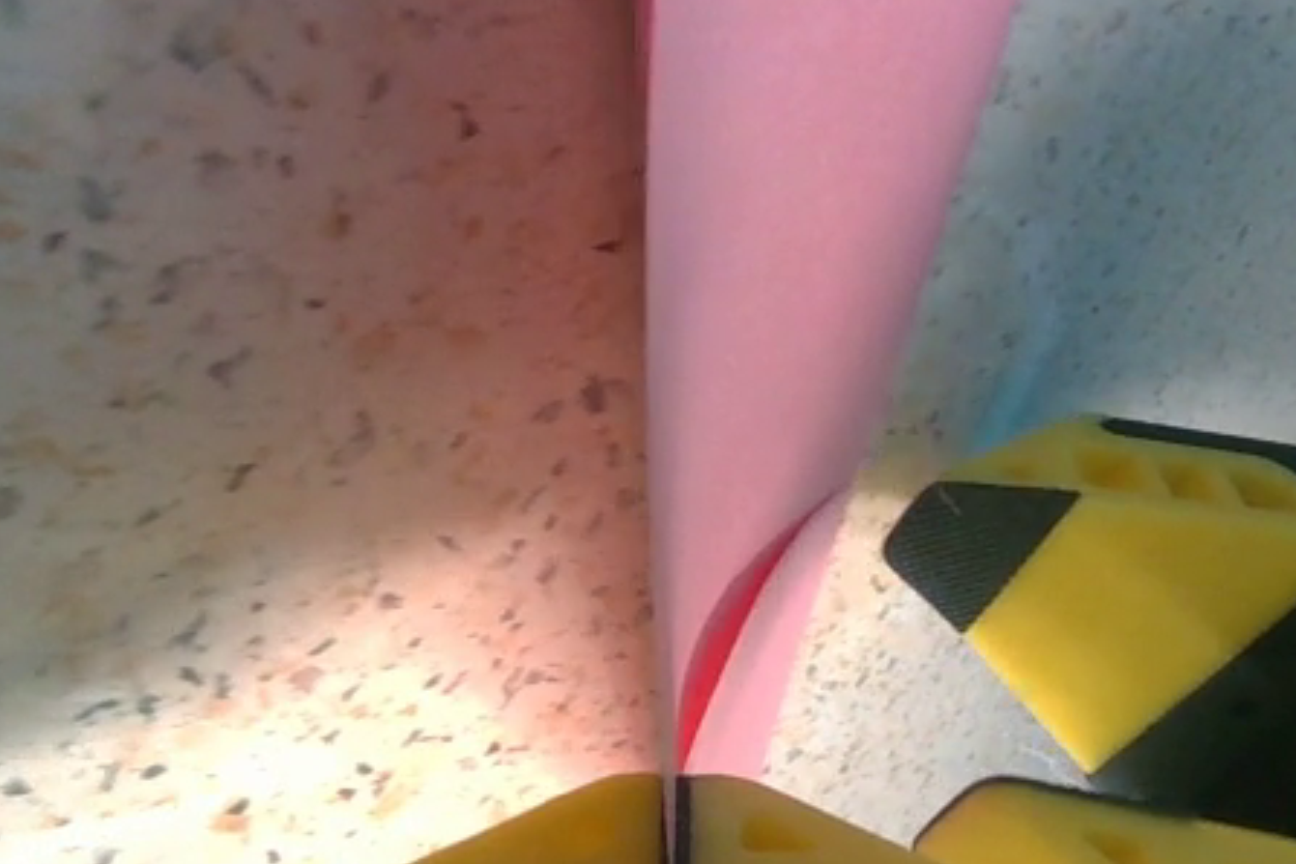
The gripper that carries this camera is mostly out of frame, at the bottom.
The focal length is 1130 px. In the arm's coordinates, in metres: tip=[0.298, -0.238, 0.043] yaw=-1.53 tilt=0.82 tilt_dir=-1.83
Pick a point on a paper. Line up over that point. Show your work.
Paper: pixel (850, 163)
Where the gripper would land: (434, 617)
Error right in the image ≈ 0.059 m
Error up in the image ≈ 0.028 m
Image right, in the arm's axes = (cos(yaw), sin(yaw)) = (cos(-1.53), sin(-1.53)) = (0.041, -0.999)
Image up, in the arm's axes = (-sin(yaw), cos(yaw)) = (0.999, 0.041)
Move = error right × image right + error up × image up = 0.059 × (0.041, -0.999) + 0.028 × (0.999, 0.041) = (0.030, -0.058) m
Goal = tip + move = (0.298, -0.238) + (0.030, -0.058) = (0.328, -0.296) m
Distance to move = √(0.030² + (-0.058)²) = 0.065 m
Already lined up (within 0.02 m)? 0.065 ≥ 0.02, so no
